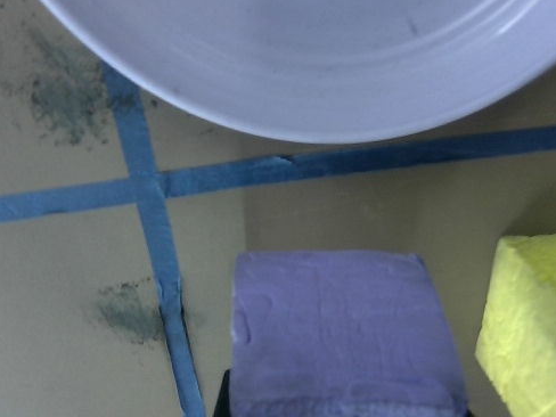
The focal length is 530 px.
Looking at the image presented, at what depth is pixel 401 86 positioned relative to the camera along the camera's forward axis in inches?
6.59

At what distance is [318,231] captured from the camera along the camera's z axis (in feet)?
0.671

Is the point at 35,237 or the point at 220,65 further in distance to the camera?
the point at 35,237

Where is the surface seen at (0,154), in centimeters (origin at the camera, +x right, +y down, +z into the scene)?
(-9.4, -1.8, 18.1)

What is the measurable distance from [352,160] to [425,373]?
92 millimetres

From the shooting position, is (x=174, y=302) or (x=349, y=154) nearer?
(x=349, y=154)

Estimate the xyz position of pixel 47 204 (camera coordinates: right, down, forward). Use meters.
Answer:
(-0.082, -0.001, 0.191)

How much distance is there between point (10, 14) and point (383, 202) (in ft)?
0.459

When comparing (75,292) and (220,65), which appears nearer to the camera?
(220,65)

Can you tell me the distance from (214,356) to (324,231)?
7.4 cm

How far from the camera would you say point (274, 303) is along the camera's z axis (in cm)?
13.6

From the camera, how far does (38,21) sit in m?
0.164

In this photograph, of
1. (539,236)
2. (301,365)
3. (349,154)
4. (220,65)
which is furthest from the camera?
(539,236)

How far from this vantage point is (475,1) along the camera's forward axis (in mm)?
164

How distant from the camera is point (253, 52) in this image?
164 millimetres

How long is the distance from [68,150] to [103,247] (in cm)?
3.9

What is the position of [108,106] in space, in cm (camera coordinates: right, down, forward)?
(-5.6, -3.4, 17.7)

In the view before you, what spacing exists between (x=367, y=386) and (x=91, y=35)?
113 mm

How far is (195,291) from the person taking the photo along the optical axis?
21.2 cm

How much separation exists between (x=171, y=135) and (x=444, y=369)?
0.116 m

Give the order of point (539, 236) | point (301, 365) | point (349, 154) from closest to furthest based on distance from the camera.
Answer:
point (301, 365) < point (349, 154) < point (539, 236)

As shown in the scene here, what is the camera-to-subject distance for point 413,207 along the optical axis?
20.3 centimetres

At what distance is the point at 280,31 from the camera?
165mm
